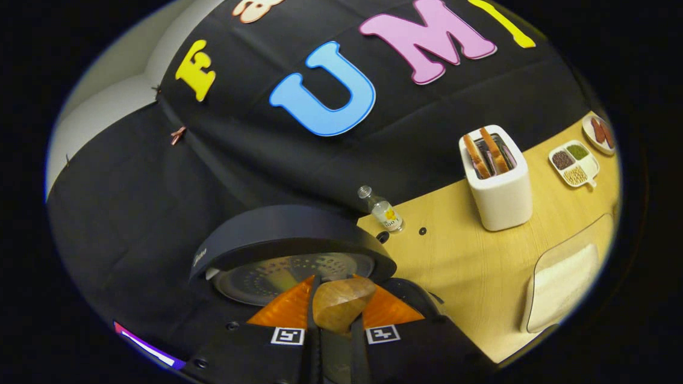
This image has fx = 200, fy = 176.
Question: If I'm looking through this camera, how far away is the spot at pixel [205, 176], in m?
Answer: 0.724 m

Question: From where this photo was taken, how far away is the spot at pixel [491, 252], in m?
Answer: 0.299 m

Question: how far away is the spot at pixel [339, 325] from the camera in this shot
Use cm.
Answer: 7.2 cm

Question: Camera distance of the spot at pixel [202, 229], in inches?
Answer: 31.1 in

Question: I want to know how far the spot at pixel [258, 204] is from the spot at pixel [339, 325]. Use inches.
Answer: 32.4 in

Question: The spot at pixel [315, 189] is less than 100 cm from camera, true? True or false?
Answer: true

